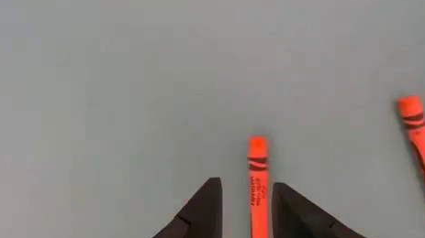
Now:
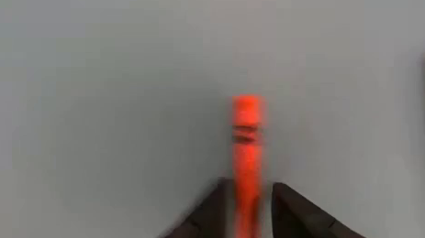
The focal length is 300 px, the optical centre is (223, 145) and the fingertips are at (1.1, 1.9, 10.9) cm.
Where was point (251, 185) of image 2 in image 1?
[264, 204]
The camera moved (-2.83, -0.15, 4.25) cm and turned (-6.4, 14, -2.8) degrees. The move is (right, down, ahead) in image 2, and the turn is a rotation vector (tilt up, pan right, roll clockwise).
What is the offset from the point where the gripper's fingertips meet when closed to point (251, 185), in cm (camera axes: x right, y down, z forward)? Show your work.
Same point in image 1: (264, 204)
Lens distortion: small
Without the rotation = (264, 204) rotated by (6.4, -14, 2.8) degrees = (188, 170)
Parallax in x = 188 - 251 = -63 px
Pixels from centre = 188 - 223 = -35 px
Depth = (focal length × move right - pixels from centre × move ahead) / parallax = (300 × (-2.83) - (-35) × 4.25) / (-63) = (-849 - (-148.75)) / (-63) = -700.25 / (-63) = 11.1 cm
Right of the camera = (x - centre x) × depth / focal length = (251 - 223) × 11.1 / 300 = 1.0 cm
Down from the camera = (y - centre y) × depth / focal length = (185 - 145) × 11.1 / 300 = 1.5 cm
From the fingertips = (right, down, depth) - fingertips = (1.0, 1.5, 11.1) - (1.1, 1.9, 10.9) = (-0.1, -0.4, 0.2) cm
Between the fingers? yes
